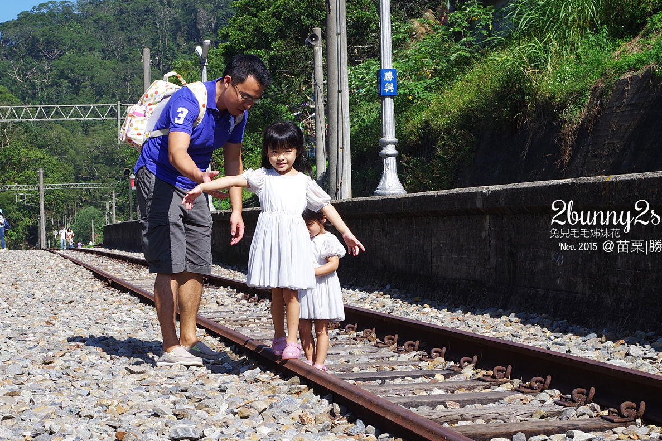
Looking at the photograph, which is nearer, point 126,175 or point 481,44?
point 481,44

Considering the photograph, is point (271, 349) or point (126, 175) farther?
point (126, 175)

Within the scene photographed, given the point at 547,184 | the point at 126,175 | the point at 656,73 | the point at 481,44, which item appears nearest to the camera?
the point at 547,184

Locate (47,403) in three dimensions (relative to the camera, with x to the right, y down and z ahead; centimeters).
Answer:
(-139, 90, 409)

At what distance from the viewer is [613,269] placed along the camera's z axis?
610cm

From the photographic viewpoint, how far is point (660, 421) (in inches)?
137

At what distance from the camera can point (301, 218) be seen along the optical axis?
4.60 meters

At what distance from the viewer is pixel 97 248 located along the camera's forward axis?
3596 centimetres

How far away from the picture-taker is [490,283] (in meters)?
7.63

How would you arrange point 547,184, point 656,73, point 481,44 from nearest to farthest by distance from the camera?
point 547,184, point 656,73, point 481,44

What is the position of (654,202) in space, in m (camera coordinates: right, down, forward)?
(2.23, -0.12, 5.66)

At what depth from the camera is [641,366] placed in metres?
4.75

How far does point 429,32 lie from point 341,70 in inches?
650

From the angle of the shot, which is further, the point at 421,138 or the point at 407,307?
the point at 421,138

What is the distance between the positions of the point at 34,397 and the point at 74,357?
4.28 feet

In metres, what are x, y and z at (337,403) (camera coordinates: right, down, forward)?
(0.03, 0.85, 3.85)

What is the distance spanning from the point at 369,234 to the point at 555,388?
645cm

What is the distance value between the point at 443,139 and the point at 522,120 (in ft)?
11.8

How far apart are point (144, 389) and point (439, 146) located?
1409cm

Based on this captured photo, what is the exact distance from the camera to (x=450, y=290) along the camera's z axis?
8.31 meters

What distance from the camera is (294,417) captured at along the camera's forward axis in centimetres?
372

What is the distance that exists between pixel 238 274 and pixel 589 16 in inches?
294

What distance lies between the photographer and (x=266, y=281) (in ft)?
14.7
